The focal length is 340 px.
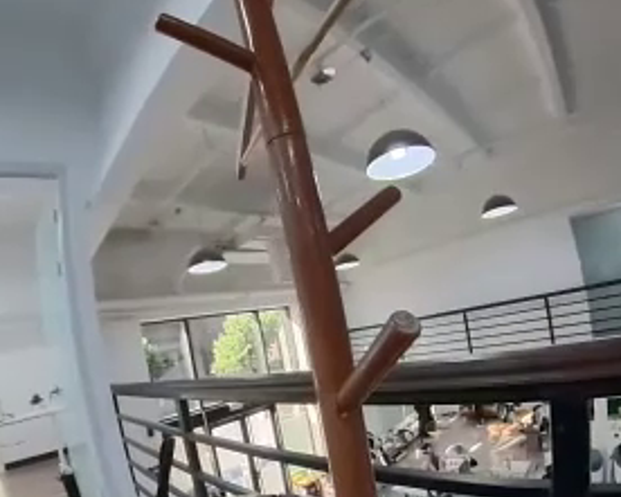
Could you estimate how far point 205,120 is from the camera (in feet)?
11.454

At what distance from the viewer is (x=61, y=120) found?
203.4 cm

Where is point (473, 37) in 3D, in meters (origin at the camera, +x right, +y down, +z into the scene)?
(1.706, -2.281, 3.348)

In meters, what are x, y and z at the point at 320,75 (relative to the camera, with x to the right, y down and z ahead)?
(0.091, -1.358, 2.651)

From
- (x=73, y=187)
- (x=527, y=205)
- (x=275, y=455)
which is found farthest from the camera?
(x=527, y=205)

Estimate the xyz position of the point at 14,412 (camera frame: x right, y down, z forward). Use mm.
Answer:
(-3453, 1736, 2809)

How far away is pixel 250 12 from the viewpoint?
0.994 ft

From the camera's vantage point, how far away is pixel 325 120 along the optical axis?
431.5 centimetres

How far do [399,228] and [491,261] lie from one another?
1.780 meters

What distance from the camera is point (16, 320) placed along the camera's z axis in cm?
310.1

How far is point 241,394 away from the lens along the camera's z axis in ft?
3.141

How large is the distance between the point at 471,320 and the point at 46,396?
6457 millimetres

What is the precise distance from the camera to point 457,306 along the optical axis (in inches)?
227.17

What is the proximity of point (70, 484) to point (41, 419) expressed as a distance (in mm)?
1201

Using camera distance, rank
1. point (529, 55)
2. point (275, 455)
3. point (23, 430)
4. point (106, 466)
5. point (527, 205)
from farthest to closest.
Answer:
point (527, 205), point (529, 55), point (23, 430), point (106, 466), point (275, 455)

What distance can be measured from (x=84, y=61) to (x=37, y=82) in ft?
1.369

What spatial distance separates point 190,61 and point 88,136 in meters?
1.335

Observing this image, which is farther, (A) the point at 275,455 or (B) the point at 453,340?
(B) the point at 453,340

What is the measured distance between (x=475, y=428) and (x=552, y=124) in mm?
4809

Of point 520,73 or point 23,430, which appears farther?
point 520,73

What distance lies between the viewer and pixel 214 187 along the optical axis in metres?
4.854

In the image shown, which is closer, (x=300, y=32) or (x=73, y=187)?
(x=73, y=187)

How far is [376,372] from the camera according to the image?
0.612 ft
